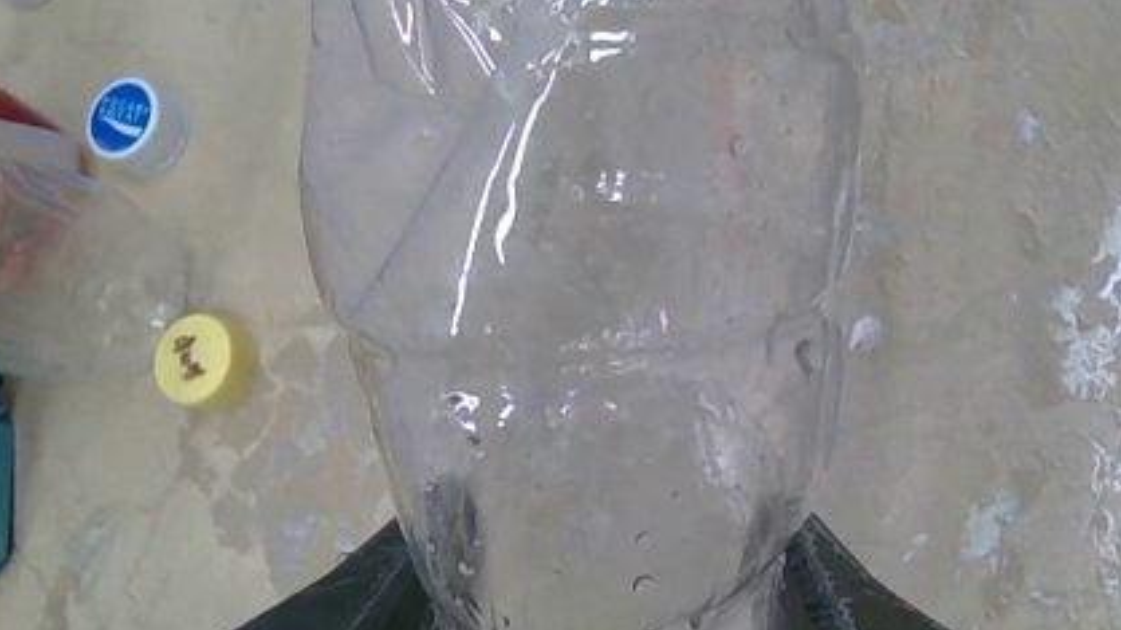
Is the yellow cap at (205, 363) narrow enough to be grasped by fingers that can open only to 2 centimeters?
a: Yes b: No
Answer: b: No
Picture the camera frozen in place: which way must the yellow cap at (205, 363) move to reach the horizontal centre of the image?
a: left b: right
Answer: b: right
